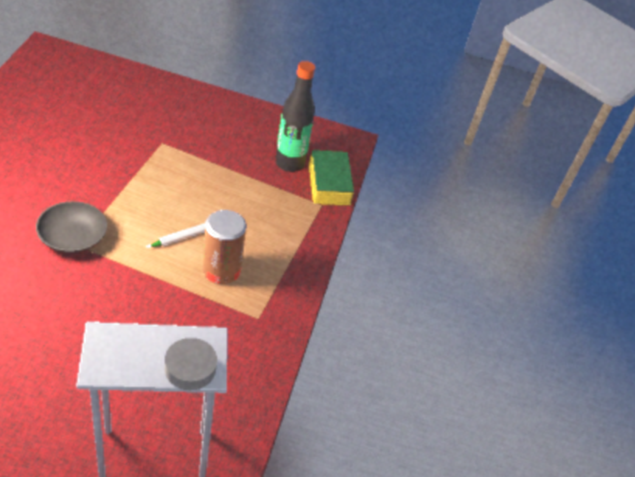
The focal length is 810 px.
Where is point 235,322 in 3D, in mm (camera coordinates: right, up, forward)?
(-136, -139, 1336)

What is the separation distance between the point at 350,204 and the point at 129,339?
2.207 feet

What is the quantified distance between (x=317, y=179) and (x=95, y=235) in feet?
1.372

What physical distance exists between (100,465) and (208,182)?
62.2 cm

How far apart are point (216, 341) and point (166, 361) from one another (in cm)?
7.6

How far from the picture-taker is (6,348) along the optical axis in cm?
123.9

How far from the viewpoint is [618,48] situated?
99.53 inches

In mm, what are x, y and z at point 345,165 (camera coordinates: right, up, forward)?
(55, 142, 1577)

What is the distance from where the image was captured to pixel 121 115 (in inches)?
64.36

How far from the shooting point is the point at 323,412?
2.011 m

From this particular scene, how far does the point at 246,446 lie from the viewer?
1187 mm

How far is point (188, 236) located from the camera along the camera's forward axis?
4.709 ft

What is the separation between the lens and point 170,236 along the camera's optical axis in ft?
4.654

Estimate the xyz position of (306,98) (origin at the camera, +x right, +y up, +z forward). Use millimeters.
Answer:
(-19, 256, 1487)

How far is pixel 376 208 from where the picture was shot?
2.533 meters

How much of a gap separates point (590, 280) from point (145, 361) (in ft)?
6.019

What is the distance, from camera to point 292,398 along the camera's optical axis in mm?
2025
